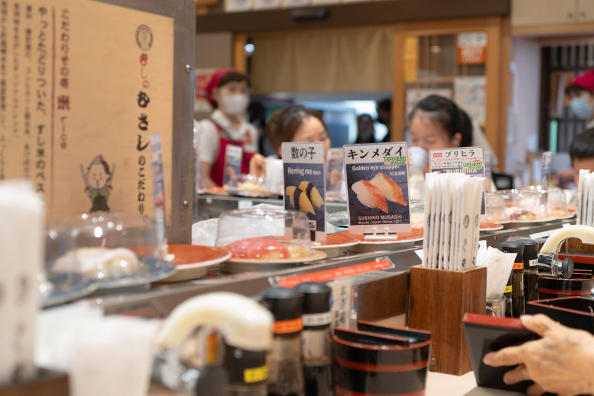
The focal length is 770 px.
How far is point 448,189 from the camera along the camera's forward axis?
150 centimetres

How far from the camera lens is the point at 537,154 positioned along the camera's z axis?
641 centimetres

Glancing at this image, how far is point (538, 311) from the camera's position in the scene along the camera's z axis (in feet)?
4.69

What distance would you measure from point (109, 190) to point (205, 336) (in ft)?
1.86

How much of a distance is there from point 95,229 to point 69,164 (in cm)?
18

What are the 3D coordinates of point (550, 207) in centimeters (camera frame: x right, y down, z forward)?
(100, 4, 298)

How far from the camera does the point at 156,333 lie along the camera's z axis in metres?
0.88

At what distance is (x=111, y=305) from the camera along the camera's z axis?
1.06 m

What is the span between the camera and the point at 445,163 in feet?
7.35

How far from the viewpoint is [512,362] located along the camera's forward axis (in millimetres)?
1243

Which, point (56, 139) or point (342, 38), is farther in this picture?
point (342, 38)

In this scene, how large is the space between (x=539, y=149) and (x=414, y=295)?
543 centimetres

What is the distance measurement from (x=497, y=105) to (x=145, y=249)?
17.4 ft

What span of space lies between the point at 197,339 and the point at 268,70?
6.83 meters

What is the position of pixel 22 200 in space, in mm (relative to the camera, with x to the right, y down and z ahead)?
(-254, 3, 732)

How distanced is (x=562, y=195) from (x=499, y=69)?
3336 millimetres

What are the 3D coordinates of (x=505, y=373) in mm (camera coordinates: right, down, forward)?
(360, 303, 1313)

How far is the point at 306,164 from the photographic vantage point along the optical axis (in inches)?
71.4

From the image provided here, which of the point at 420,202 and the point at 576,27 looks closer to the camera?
the point at 420,202

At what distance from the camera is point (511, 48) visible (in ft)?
20.2

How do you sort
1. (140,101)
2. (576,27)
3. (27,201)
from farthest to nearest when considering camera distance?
(576,27), (140,101), (27,201)

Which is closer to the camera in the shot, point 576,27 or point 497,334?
point 497,334

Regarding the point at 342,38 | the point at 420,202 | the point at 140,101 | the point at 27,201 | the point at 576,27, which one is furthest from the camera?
the point at 342,38
